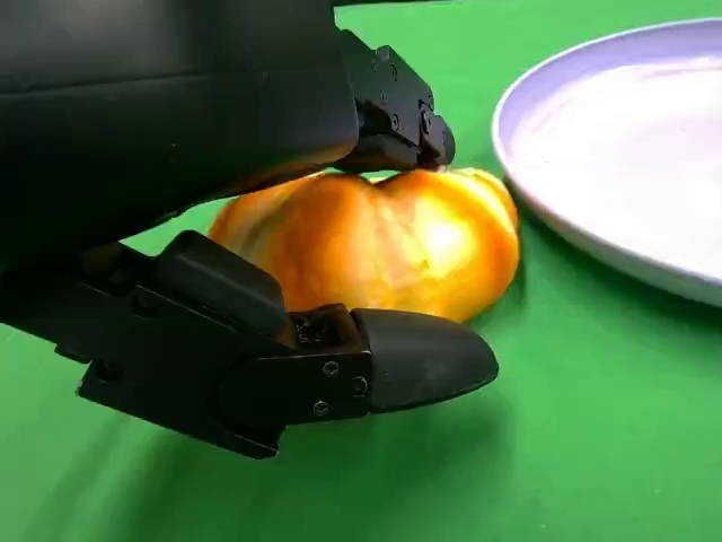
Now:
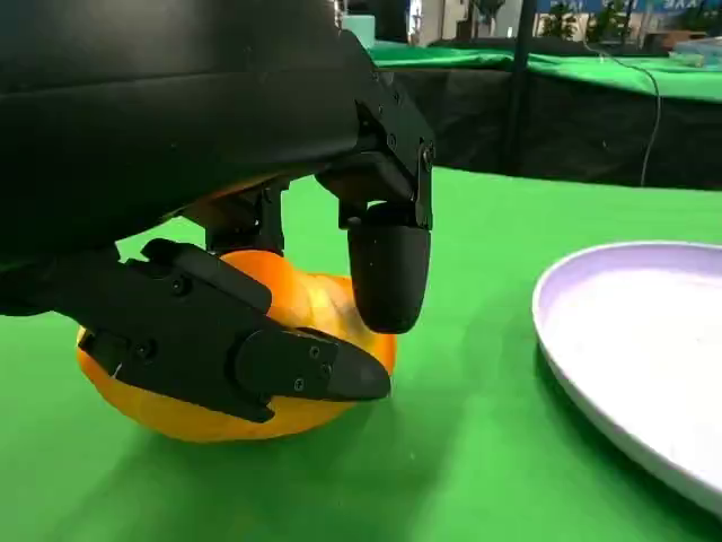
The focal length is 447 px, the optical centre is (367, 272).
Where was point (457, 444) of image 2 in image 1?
hidden
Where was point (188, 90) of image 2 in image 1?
on the gripper
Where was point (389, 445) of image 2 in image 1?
hidden
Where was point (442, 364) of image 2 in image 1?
hidden
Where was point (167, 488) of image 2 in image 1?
hidden
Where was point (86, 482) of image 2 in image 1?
hidden
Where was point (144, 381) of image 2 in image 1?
on the gripper
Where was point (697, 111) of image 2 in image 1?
out of view
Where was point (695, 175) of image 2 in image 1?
out of view
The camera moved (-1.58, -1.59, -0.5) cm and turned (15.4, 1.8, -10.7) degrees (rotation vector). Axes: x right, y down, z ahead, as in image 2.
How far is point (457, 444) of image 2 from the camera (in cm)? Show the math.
Match in image 1: hidden, so can't triangulate
Depth by eye ≈ 16.3 cm
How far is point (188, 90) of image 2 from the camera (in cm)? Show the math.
Match in image 1: it moves with the camera, so can't triangulate
Depth by eye ≈ 6.2 cm
